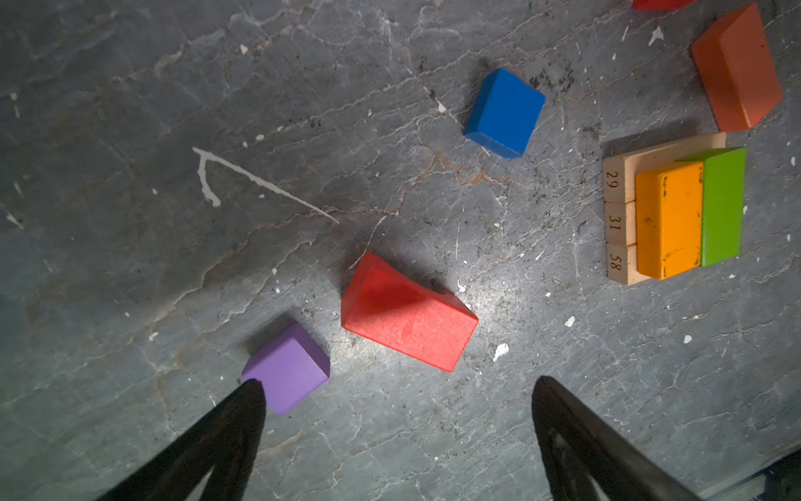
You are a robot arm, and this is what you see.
Query: If someone named the wrong side of the green bar at column 724, row 162 for the orange-red block at column 421, row 322 from the camera's view, which side would the error say: left or right?
Result: right
Query: Using the usual image convention with the origin at the top-left corner, which has a greater row index: the orange bar at column 668, row 186 or the small blue wooden cube at column 507, row 108?
Result: the orange bar
Query: Without any mirroring error, which side of the gripper does the small blue wooden cube at column 507, row 108 show up on in the camera image, left or right?
Result: right
Query: Packing a shelf left to right in the order shown in the photo, does the small blue wooden cube at column 507, row 108 go in after or before the orange bar at column 668, row 186?
Result: before
Query: Is a leftward move in the image the correct choice for getting from the orange bar at column 668, row 186 to the orange-red block at column 421, row 322?
Result: yes
Query: If the gripper moved a little to the right in this view, would it get closer to the green bar at column 724, row 162?
Result: yes
